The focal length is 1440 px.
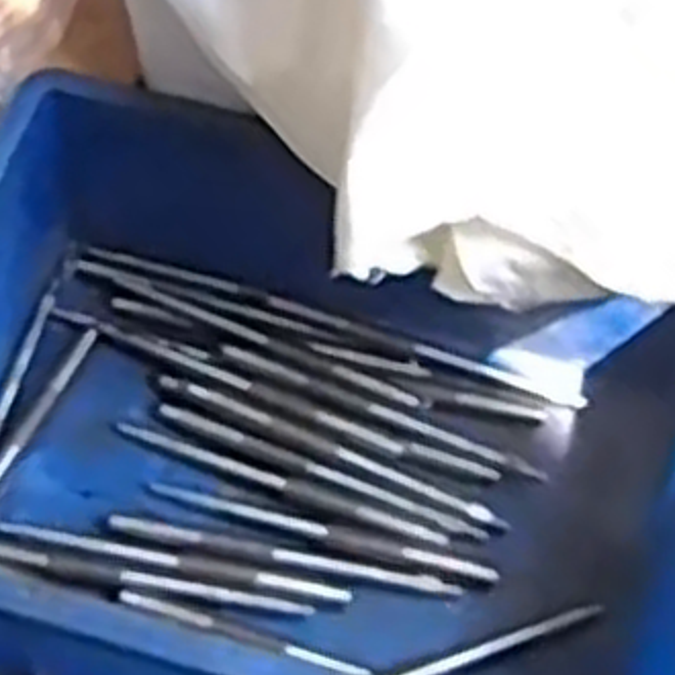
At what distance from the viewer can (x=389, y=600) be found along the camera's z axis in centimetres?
77.2

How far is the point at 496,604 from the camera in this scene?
0.772m

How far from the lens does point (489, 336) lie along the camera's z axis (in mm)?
835

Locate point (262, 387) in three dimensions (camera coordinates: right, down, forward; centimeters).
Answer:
(-4.2, 2.8, 81.3)

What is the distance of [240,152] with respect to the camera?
806 mm

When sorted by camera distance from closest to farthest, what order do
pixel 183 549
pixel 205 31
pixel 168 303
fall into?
pixel 205 31 < pixel 183 549 < pixel 168 303

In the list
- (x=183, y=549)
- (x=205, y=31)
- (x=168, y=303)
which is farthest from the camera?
(x=168, y=303)

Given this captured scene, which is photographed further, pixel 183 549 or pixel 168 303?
pixel 168 303

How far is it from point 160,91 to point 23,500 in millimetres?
236

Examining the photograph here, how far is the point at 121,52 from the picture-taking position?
804 millimetres

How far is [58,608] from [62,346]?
0.231m

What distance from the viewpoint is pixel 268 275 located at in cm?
85.2

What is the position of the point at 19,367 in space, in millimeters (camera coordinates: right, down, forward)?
(-179, 17, 805)

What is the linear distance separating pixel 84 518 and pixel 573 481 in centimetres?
26.5

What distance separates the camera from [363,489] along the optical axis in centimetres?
79.6

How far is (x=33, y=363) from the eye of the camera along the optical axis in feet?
2.659

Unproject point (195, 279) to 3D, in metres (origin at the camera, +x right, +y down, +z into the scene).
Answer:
(-0.085, -0.034, 0.854)

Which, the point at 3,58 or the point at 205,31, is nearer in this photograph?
the point at 205,31

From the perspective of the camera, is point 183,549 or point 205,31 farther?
point 183,549

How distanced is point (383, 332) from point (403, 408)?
0.054 meters

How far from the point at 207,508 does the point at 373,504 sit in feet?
0.293

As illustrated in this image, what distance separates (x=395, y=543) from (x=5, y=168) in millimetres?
287

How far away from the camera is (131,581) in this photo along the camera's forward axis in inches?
29.61
